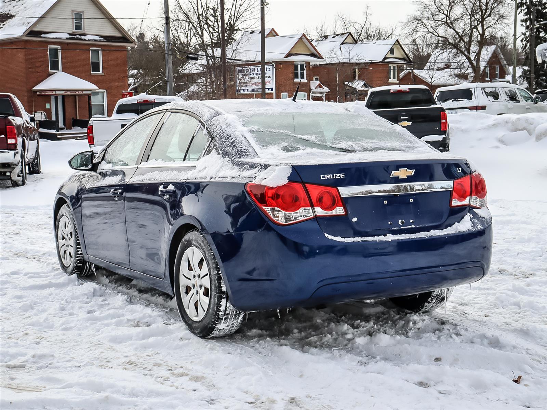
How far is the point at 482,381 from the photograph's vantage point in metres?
3.41

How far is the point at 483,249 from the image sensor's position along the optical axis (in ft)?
13.1

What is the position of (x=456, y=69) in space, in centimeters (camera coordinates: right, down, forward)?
(2161, -1593, 7856)

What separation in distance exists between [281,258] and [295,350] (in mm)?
624

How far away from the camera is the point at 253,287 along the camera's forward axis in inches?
146

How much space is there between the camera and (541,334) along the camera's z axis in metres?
4.22

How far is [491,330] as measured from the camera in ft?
14.1

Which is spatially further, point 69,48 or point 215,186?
point 69,48

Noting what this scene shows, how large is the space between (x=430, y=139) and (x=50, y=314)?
1066 cm

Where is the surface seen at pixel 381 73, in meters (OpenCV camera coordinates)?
(12.05, -14.70, 74.75)

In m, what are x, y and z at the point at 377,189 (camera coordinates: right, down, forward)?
(0.58, -0.08, 3.70)

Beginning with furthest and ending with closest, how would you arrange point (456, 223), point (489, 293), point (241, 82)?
point (241, 82) > point (489, 293) > point (456, 223)

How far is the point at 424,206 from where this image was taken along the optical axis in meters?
3.82

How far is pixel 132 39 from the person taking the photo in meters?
47.6

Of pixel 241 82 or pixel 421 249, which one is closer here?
pixel 421 249

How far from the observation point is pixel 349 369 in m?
3.60

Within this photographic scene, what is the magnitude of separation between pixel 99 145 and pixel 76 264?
11.9 m

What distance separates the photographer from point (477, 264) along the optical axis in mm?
3984

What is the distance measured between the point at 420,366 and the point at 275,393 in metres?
0.83

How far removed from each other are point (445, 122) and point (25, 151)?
9.00m

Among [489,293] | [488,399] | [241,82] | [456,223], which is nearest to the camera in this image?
[488,399]

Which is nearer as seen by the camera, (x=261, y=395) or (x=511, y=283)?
(x=261, y=395)

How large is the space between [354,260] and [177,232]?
127 cm
